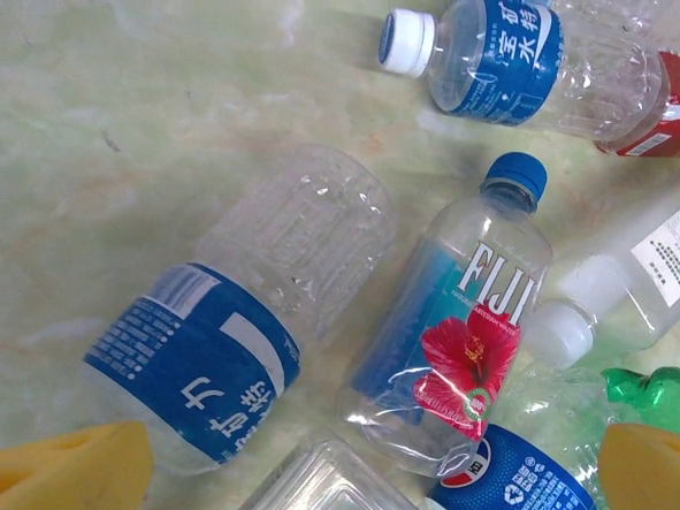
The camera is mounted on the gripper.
How far must the end effector move forward until its tips are level with the Fiji bottle at pixel (460, 334) in m?
0.079 m
From the wrist camera, does the Fiji bottle at pixel (460, 334) show up left or right of the gripper?
right
